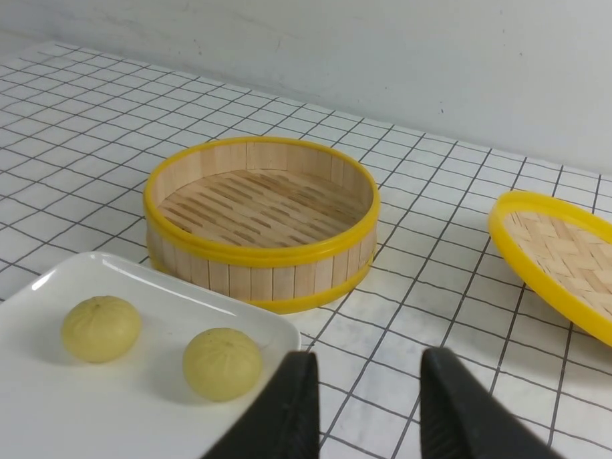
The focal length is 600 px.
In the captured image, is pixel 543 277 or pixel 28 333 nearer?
pixel 543 277

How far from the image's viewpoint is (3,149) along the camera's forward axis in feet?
2.581

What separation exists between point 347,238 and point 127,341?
194 mm

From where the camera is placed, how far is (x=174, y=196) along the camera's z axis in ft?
2.070

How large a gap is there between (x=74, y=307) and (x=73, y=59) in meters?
0.744

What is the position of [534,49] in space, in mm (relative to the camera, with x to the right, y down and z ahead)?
(288, -227, 754)

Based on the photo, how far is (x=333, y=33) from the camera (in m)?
0.888

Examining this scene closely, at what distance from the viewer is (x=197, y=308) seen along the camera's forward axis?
1.691 feet

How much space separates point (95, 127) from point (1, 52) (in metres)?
0.400

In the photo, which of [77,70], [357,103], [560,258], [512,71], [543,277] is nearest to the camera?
[543,277]

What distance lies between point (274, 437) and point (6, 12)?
1.338 meters

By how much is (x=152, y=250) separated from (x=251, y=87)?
509mm

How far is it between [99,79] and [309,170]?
506 mm

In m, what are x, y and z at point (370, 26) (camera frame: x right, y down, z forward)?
(0.091, -0.285, 0.852)

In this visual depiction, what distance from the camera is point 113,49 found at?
1.123 metres

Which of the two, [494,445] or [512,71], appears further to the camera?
[512,71]

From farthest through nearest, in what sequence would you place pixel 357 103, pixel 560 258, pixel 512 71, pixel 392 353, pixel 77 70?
pixel 77 70
pixel 357 103
pixel 512 71
pixel 560 258
pixel 392 353

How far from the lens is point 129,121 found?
87.1 cm

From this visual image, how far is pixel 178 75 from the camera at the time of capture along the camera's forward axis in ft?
3.422

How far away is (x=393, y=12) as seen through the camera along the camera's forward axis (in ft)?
2.710

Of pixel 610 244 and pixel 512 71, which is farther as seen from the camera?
pixel 512 71

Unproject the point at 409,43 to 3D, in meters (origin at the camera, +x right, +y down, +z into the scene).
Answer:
(0.144, -0.257, 0.834)

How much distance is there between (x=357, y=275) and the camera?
559mm
